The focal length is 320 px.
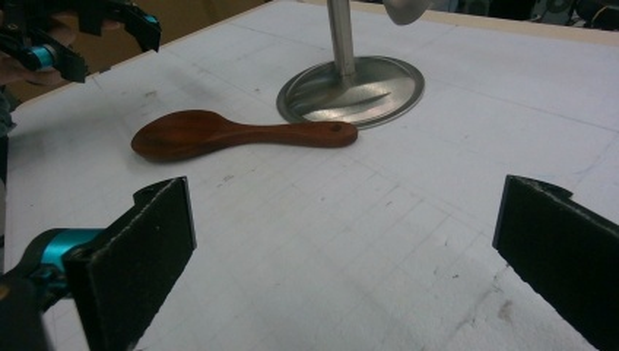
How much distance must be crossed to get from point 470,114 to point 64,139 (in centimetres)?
42.5

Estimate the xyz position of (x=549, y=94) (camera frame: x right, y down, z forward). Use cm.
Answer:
(19.6, -6.5, 25.7)

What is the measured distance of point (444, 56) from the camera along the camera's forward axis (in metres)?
0.339

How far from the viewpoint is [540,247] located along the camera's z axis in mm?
77

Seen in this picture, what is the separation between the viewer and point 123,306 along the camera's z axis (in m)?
0.060

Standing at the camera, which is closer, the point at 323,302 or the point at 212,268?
the point at 323,302

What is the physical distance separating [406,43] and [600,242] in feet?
1.201

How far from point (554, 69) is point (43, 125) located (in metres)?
0.575

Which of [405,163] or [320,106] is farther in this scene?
[320,106]

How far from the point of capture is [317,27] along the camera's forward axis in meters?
0.481

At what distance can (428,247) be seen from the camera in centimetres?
17.7

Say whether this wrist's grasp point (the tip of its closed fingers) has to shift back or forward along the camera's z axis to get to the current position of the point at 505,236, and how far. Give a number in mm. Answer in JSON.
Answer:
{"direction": "back", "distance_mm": 24}

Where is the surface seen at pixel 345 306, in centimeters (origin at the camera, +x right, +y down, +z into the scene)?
(1.8, 6.7, 16.2)

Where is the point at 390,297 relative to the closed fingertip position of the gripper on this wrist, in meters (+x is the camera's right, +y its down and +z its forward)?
(0.032, 0.056, 0.049)

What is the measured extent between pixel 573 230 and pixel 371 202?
0.463 feet

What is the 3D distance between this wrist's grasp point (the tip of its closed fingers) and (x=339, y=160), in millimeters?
135

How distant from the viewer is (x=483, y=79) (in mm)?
291

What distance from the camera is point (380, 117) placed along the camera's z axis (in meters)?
0.269

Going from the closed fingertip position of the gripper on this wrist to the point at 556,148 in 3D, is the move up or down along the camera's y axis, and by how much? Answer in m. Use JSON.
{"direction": "up", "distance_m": 0.024}

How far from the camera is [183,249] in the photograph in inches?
3.29

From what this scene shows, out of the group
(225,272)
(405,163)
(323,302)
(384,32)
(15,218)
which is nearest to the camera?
(323,302)

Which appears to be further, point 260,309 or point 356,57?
point 356,57

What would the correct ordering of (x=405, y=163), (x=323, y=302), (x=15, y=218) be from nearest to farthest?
(x=323, y=302), (x=405, y=163), (x=15, y=218)

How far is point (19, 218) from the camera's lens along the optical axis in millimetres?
268

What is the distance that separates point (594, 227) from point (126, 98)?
18.76 inches

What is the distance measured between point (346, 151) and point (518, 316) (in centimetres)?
15.2

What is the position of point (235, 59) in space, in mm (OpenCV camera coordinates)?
(-104, -162, 446)
